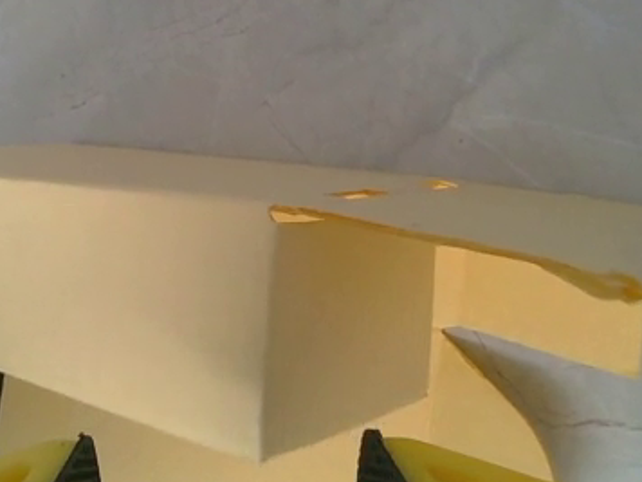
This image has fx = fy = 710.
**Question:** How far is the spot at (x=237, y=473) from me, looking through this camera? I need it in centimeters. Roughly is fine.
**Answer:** 24 centimeters

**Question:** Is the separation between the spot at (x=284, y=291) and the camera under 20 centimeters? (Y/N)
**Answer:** Y

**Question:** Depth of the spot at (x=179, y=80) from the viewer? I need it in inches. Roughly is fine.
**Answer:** 9 inches

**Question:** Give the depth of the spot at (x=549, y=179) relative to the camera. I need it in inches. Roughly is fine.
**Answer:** 7 inches

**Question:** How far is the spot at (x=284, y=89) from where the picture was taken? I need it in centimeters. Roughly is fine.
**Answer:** 21 centimeters

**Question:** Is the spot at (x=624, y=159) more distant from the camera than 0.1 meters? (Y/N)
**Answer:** Y

